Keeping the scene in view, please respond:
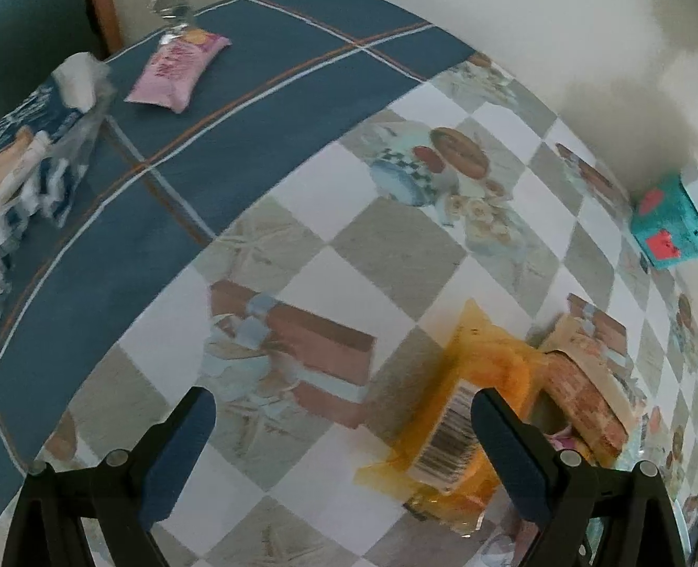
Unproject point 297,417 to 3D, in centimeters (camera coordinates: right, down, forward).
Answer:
(-2.6, 6.7, 15.1)

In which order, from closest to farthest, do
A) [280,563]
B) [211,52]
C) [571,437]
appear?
[280,563] → [571,437] → [211,52]

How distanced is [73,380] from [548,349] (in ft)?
0.93

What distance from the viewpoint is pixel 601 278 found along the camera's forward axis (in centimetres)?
22.1

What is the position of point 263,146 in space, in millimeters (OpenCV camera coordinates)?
(-56, -92, 195)

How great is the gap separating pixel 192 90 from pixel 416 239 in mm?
198

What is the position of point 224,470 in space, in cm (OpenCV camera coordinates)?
(-6.3, 9.5, 13.5)

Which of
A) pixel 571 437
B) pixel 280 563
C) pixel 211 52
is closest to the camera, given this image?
pixel 280 563

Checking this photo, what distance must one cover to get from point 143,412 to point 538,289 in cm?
26.0

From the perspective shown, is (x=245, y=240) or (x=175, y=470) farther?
(x=245, y=240)

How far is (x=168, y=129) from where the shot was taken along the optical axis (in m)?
0.19

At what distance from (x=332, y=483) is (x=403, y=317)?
3.89 inches

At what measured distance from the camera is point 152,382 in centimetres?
14.1

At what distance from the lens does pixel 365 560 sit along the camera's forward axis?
130mm

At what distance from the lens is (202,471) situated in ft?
0.43

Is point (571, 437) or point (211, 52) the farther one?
point (211, 52)

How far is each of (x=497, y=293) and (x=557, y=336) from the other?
4.9 cm

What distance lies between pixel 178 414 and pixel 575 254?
0.29 meters

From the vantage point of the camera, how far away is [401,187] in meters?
0.20

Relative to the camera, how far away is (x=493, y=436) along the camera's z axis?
3.44 inches

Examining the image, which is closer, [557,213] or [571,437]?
[571,437]

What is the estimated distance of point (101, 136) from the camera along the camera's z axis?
0.18 metres

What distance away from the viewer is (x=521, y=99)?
0.27 m
